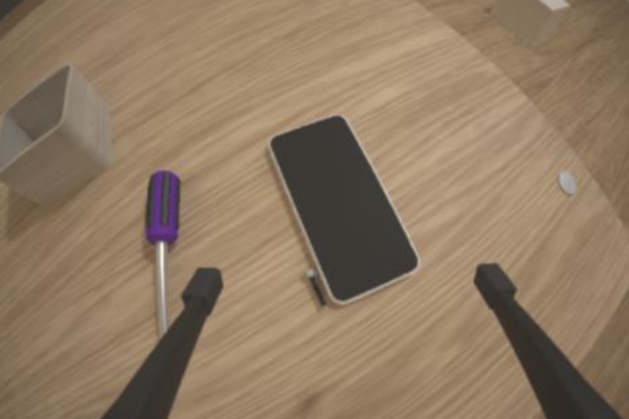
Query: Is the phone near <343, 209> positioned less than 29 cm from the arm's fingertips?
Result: Yep.
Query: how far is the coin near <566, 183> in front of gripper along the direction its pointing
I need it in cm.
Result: 14.9 cm.
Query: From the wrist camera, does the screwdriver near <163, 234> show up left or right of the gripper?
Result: Left.
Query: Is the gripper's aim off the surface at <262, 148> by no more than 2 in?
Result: Nope.
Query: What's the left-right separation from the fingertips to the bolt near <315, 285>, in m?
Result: Left: 0.017 m.
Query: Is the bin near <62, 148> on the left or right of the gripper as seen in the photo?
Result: Left.
